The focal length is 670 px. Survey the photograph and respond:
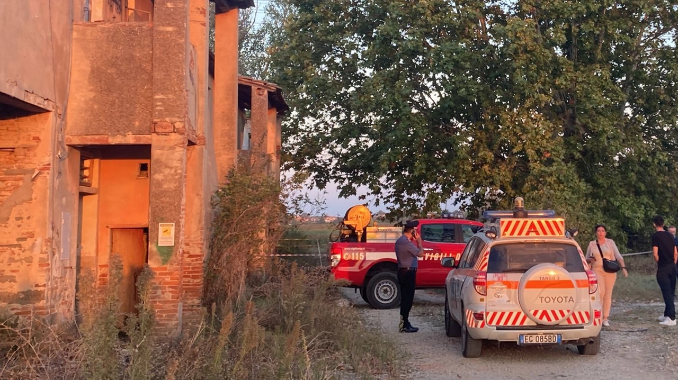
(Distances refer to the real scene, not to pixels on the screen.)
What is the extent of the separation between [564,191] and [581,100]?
9.05ft

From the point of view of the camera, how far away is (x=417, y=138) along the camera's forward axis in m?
20.8

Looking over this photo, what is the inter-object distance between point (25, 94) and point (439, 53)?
1349 centimetres

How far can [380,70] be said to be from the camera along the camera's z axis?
71.8 ft

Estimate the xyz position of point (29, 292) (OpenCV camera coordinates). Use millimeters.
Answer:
(-4088, 1353, 8883)

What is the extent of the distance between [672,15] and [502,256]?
15.1 meters

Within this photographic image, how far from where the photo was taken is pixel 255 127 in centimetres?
1811

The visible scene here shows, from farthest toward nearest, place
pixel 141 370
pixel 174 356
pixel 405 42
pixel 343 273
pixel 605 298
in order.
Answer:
pixel 405 42 > pixel 343 273 > pixel 605 298 > pixel 174 356 > pixel 141 370

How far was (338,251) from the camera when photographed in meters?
14.8

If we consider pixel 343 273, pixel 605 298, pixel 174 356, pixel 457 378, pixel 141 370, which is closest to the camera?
pixel 141 370

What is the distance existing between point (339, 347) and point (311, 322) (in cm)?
52

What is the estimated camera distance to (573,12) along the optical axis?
63.6 ft

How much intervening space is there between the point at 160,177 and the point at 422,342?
492 centimetres

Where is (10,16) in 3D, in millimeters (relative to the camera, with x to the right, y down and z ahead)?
(-3856, -2039, 7906)

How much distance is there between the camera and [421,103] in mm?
21875

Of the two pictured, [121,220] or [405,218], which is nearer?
[121,220]

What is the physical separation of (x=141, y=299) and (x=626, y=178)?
1845 cm

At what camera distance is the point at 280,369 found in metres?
6.49

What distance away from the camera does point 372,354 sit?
894 centimetres

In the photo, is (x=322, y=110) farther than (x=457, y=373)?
Yes

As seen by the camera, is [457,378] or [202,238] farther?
[202,238]

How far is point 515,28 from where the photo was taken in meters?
18.6

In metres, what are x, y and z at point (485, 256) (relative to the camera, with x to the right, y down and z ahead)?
(1.99, 0.90, 9.10)
